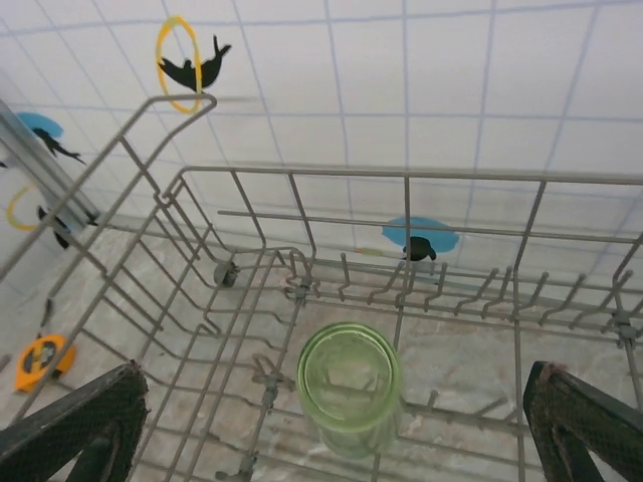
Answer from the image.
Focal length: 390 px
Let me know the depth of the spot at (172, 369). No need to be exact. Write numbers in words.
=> Four hundred forty-five millimetres
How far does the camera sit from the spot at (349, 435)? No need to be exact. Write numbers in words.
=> Two hundred seven millimetres
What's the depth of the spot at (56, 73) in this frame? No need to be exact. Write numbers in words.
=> Four hundred fifty-three millimetres
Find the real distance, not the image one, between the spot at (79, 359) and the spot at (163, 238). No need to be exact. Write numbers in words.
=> One hundred ninety-six millimetres
